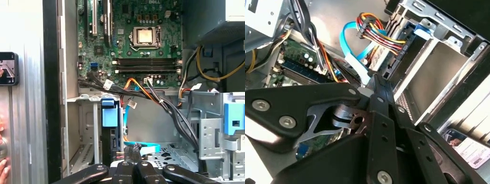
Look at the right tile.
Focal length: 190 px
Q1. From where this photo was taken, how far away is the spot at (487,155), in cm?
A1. roughly 47 cm

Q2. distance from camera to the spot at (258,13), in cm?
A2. roughly 18 cm

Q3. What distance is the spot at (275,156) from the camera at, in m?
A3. roughly 0.07 m

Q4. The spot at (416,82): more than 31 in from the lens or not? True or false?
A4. false

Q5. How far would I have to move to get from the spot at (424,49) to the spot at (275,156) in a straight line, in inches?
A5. roughly 7 in

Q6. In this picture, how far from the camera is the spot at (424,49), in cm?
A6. roughly 21 cm

